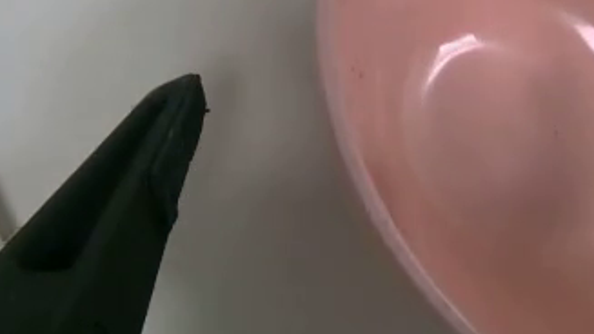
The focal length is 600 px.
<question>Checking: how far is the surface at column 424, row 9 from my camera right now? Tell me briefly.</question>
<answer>17.6 cm or so.</answer>
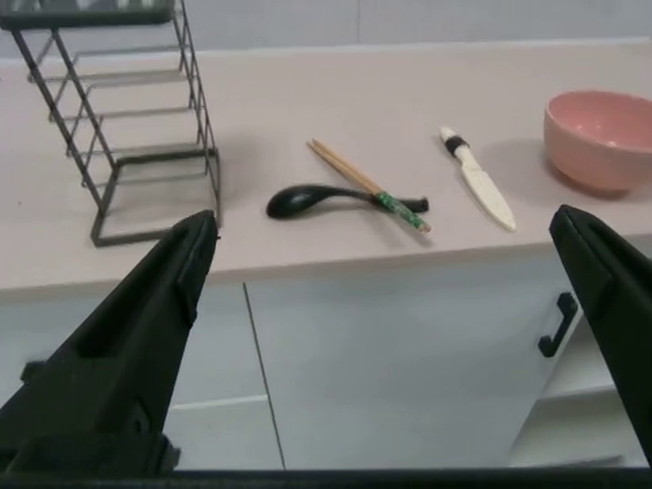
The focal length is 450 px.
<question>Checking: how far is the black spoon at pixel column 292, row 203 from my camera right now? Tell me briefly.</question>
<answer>44.2 cm or so.</answer>
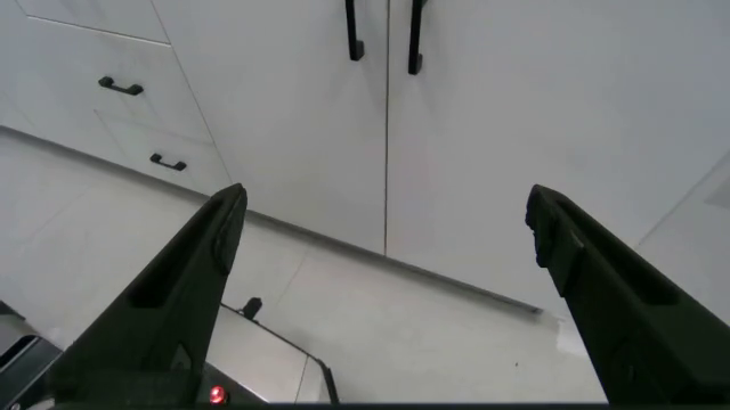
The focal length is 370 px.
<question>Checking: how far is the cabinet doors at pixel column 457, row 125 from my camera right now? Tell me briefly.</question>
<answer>50.6 cm or so.</answer>
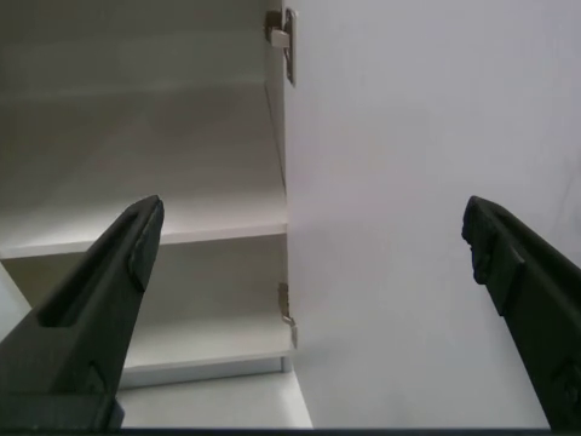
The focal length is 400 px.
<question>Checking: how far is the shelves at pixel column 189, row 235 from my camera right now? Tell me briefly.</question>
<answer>48.7 cm or so.</answer>
